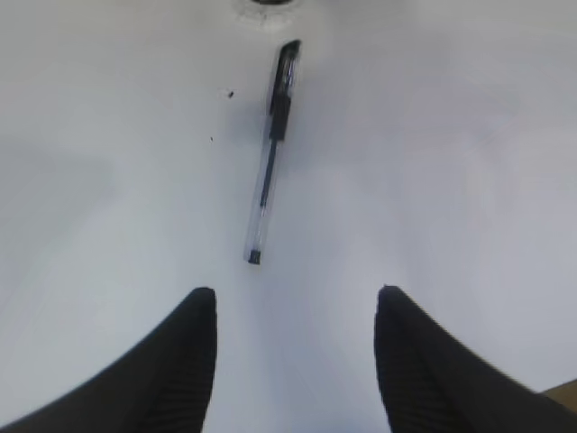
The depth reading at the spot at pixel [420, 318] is 10cm.
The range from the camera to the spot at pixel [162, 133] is 29cm.
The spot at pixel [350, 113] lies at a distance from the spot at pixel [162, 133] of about 13cm.
